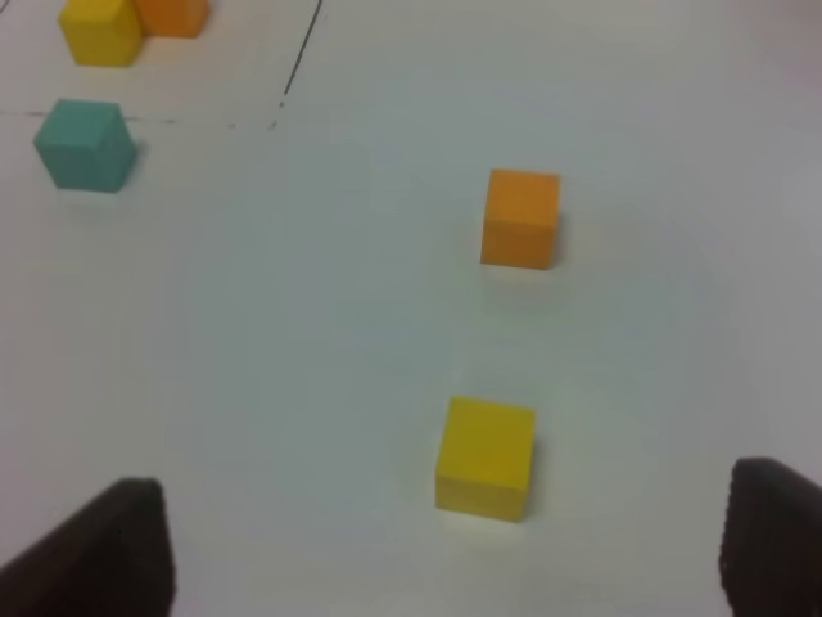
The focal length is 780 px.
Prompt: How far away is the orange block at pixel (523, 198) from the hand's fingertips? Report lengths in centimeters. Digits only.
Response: 34.5

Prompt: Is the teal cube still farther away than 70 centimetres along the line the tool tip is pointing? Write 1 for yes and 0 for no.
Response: 0

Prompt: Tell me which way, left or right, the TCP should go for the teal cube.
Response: left

